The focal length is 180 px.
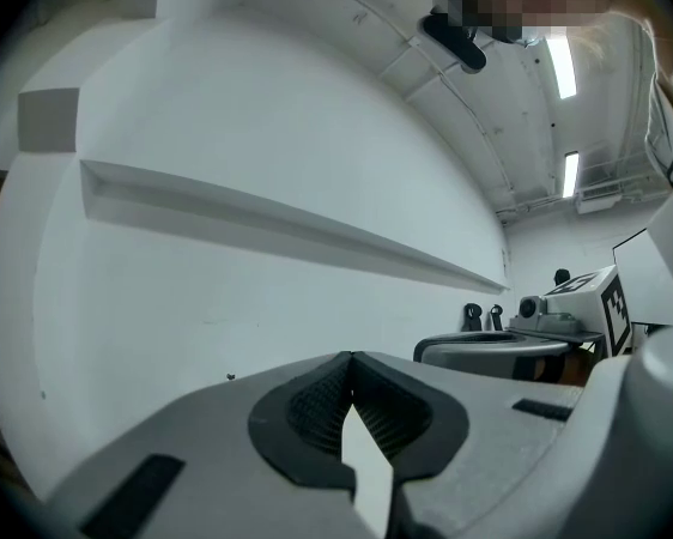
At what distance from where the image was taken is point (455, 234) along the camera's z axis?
4.658ft

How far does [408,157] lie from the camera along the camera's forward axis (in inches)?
45.41

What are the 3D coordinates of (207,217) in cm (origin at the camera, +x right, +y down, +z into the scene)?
(-49.9, -19.7, 60.8)

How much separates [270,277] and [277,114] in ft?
2.362

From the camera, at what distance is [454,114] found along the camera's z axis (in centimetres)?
136.3

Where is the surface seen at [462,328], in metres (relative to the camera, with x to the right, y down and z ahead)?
(1.344, 0.651, 1.646)

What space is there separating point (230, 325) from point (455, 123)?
2704mm

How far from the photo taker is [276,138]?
62.5 cm

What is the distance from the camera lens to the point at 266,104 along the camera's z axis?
0.607 m

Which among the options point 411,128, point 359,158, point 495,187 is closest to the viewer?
point 359,158

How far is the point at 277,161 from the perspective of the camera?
0.622 meters

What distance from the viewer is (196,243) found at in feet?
1.917

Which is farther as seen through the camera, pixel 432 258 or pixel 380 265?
pixel 432 258

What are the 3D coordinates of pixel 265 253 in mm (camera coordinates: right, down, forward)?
(-293, -65, 720)

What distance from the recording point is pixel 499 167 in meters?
1.853

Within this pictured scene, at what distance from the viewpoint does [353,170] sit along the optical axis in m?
0.828

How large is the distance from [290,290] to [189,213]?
0.506 m

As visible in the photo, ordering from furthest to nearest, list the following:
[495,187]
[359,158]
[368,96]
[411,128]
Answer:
[495,187]
[411,128]
[368,96]
[359,158]

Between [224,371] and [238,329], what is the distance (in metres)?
0.175

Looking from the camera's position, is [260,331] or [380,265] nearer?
[260,331]

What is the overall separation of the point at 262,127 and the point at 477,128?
2371 mm

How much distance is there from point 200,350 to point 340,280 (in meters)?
0.669

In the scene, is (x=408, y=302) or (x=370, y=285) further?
(x=408, y=302)
